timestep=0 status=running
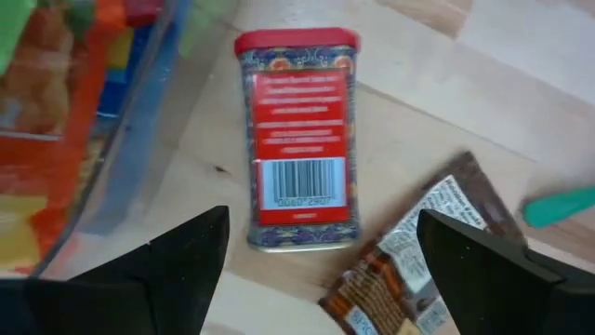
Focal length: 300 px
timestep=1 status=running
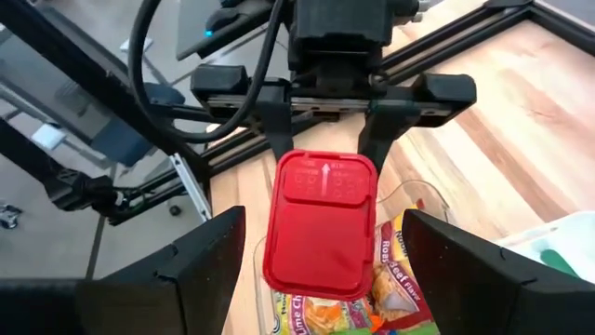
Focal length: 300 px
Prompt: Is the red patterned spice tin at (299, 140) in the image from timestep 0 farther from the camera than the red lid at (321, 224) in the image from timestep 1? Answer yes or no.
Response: no

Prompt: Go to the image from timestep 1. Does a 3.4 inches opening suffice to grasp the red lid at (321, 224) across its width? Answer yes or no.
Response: yes

